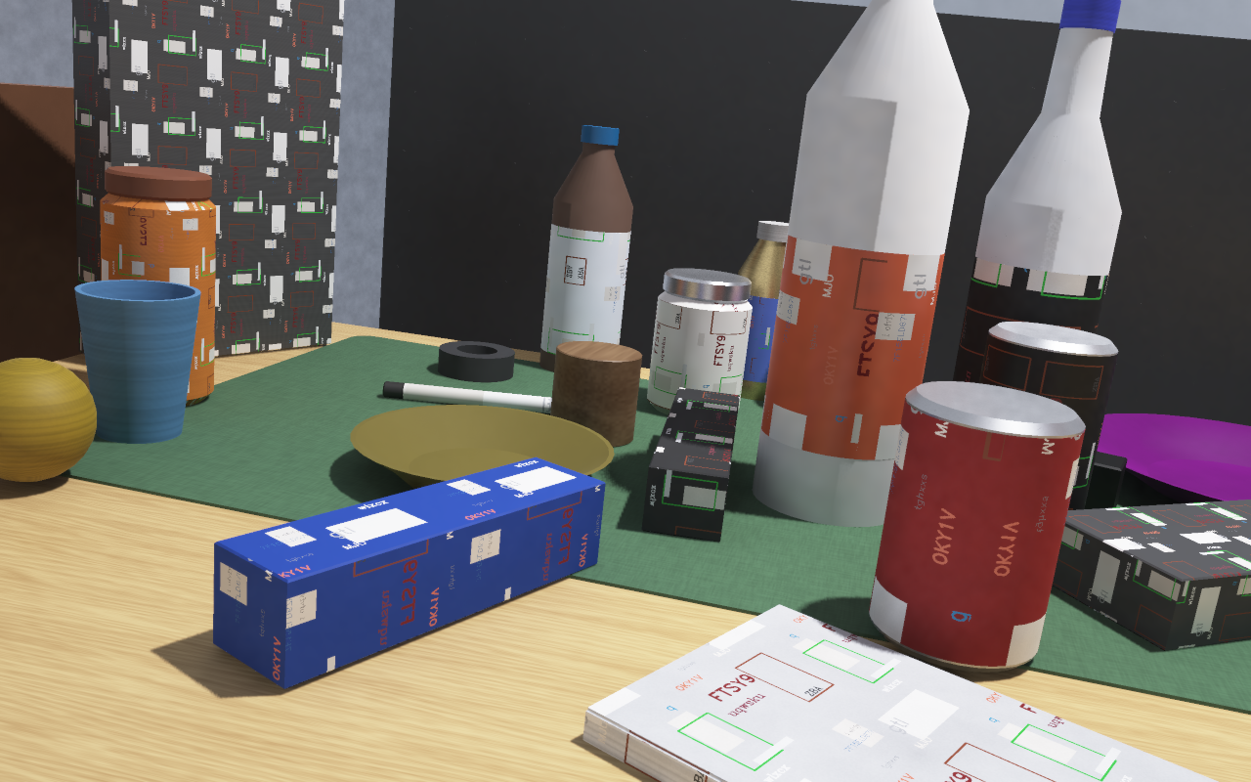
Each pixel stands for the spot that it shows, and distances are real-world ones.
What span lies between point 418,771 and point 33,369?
31.9 cm

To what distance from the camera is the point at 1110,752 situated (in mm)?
392

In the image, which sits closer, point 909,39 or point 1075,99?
point 909,39

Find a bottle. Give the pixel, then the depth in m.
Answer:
[587,249], 0.875 m

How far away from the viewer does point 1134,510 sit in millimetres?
587

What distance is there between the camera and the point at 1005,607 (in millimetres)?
454

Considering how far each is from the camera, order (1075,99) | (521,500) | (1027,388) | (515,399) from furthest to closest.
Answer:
(515,399)
(1075,99)
(1027,388)
(521,500)

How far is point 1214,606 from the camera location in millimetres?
509

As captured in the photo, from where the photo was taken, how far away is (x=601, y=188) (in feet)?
2.858

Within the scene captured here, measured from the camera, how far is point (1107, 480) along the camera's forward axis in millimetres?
679

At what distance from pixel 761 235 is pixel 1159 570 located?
440 mm

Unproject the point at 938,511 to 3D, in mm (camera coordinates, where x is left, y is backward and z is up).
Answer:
(-129, -453, -50)

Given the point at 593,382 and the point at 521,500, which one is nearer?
the point at 521,500

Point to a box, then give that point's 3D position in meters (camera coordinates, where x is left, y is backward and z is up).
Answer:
(692, 466), at (-0.035, -0.579, -0.040)

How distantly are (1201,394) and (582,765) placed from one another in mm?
1048

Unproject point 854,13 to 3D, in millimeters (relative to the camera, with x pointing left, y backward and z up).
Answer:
(-246, -1181, 405)

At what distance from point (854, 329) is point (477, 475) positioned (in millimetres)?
221

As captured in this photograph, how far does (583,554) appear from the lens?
0.522 m

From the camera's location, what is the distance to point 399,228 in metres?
1.341
